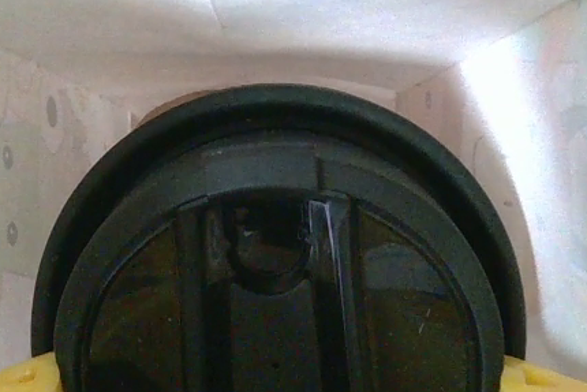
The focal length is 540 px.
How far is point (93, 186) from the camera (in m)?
0.090
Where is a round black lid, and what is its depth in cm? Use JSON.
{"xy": [279, 321], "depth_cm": 8.0}
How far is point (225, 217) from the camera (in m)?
0.079
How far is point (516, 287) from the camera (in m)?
0.091
